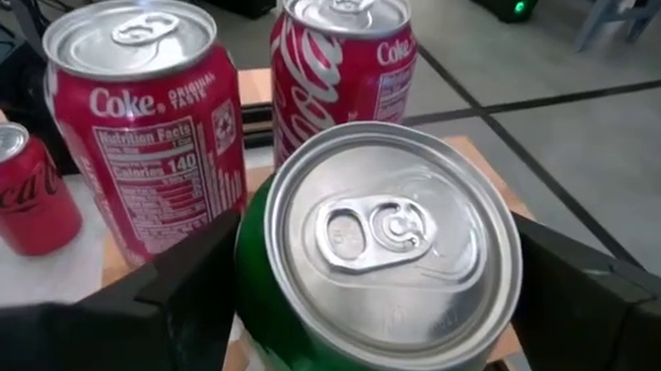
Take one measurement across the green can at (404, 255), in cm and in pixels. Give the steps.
Real span ~ 6.1 cm
Opposite edges: (236, 255), (520, 255)
Span in pixels = 520 - 236 = 284 px
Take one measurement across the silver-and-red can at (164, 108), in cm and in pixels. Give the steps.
Real span ~ 6.1 cm
Opposite edges: (73, 154), (236, 73)
Span in pixels = sqrt((236 - 73)**2 + (154 - 73)**2) = 182 px
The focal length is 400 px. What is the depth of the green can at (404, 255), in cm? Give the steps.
Depth = focal length * real span / span in pixels = 400 * 6.1 / 284 = 8.6 cm
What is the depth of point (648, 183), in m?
1.761
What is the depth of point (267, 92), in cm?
59.0
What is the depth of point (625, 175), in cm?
178.9
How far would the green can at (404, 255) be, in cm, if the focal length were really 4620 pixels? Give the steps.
Depth = focal length * real span / span in pixels = 4620 * 6.1 / 284 = 99.2 cm
